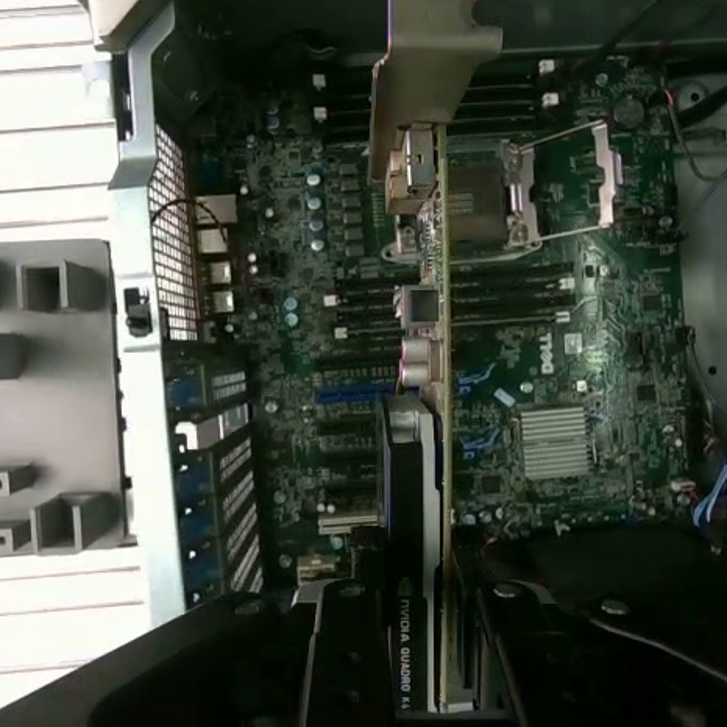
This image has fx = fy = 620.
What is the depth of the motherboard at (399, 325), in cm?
40.4
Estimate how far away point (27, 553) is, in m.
0.394
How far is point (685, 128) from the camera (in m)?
0.414
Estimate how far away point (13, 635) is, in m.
0.414
